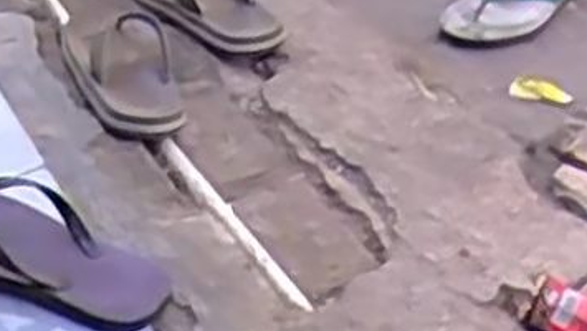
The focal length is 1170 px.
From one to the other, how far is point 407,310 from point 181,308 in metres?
0.189

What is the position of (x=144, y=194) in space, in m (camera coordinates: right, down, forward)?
(-0.139, 0.027, 1.094)

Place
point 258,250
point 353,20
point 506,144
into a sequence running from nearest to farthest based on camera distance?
point 258,250
point 506,144
point 353,20

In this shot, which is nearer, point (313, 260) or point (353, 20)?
point (313, 260)

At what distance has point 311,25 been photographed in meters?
1.397

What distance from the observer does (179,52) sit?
132.4cm

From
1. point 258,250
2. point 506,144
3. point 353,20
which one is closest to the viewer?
point 258,250

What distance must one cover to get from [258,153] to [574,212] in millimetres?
312

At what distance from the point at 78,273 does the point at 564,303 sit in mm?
407

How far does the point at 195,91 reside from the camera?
125.7 cm

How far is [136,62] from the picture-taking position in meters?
1.291

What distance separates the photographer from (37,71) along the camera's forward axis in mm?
1275

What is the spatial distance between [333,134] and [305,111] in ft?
0.153

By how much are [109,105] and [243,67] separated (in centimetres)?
17.8

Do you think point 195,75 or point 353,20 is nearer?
point 195,75

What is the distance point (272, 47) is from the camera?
1340 millimetres

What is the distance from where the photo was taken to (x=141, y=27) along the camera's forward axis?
52.47 inches

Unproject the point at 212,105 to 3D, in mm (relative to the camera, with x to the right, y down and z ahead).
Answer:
(-86, -64, 1249)

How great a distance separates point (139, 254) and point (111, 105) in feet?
0.789

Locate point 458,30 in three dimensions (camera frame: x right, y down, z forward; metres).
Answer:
(0.191, -0.156, 1.373)

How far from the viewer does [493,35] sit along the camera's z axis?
53.88 inches

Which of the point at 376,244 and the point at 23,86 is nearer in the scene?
the point at 376,244

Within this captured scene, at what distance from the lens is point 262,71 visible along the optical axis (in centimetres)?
131.1
